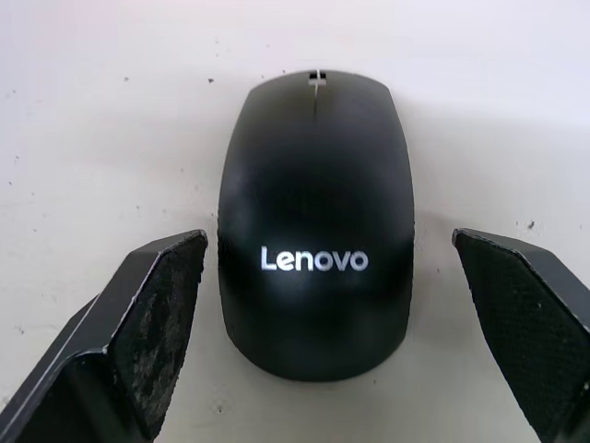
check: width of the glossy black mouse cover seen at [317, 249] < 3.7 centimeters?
No.
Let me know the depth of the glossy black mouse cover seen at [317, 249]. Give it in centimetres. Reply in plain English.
Approximately 8.8 centimeters.
